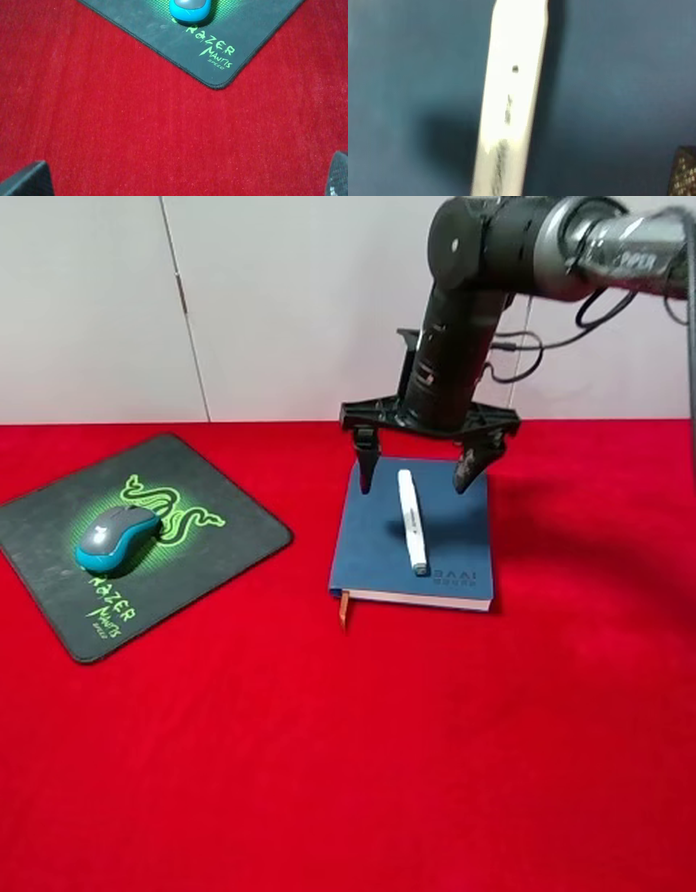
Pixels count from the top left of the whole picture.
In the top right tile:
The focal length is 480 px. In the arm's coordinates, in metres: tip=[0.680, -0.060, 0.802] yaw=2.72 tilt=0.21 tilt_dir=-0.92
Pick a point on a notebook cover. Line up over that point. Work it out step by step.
Notebook cover: at (400, 30)
Going straight down, the gripper lands at: (493, 135)
Gap right in the picture ≈ -0.032 m
Gap up in the picture ≈ 0.030 m
Picture right, in the arm's axes = (cos(yaw), sin(yaw)) = (cos(2.72), sin(2.72)) = (-0.912, 0.409)
Picture up, in the arm's axes = (-sin(yaw), cos(yaw)) = (-0.409, -0.912)
Move = gap right × picture right + gap up × picture up = -0.032 × (-0.912, 0.409) + 0.030 × (-0.409, -0.912) = (0.017, -0.040) m
Target = tip + move = (0.680, -0.060) + (0.017, -0.040) = (0.697, -0.100) m
Length of the move = √(0.017² + (-0.040)²) = 0.043 m
Lined up before moving (within 0.02 m)? 0.043 ≥ 0.02, so no
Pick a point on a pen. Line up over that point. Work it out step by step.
Pen: at (518, 78)
Going straight down, the gripper lands at: (493, 135)
Gap right in the picture ≈ 0.008 m
Gap up in the picture ≈ 0.019 m
Picture right, in the arm's axes = (cos(yaw), sin(yaw)) = (cos(2.72), sin(2.72)) = (-0.912, 0.409)
Picture up, in the arm's axes = (-sin(yaw), cos(yaw)) = (-0.409, -0.912)
Move = gap right × picture right + gap up × picture up = 0.008 × (-0.912, 0.409) + 0.019 × (-0.409, -0.912) = (-0.015, -0.014) m
Target = tip + move = (0.680, -0.060) + (-0.015, -0.014) = (0.665, -0.074) m
Length of the move = √((-0.015)² + (-0.014)²) = 0.021 m
Lined up before moving (within 0.02 m)? 0.021 ≥ 0.02, so no
